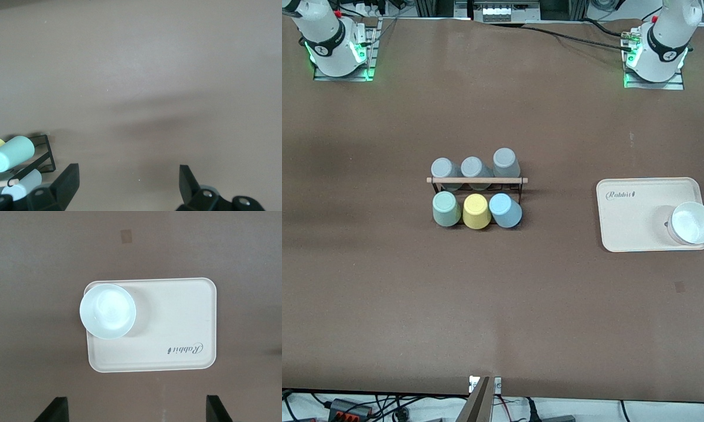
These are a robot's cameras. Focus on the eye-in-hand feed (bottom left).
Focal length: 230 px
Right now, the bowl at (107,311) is 38.6 cm from the gripper tips.
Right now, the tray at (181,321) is 40.0 cm from the gripper tips.
